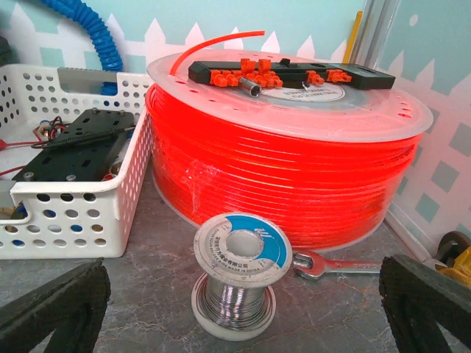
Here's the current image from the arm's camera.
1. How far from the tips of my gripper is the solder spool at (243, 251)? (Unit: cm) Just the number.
8.6
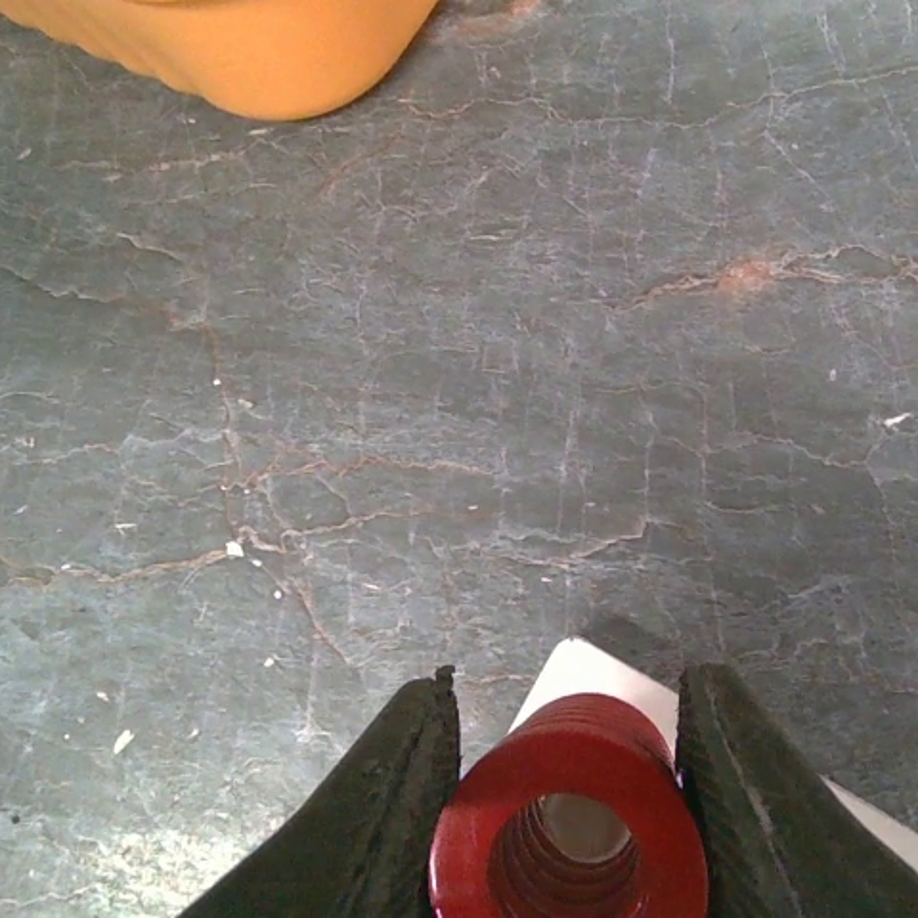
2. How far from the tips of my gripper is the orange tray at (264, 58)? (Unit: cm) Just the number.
17.9
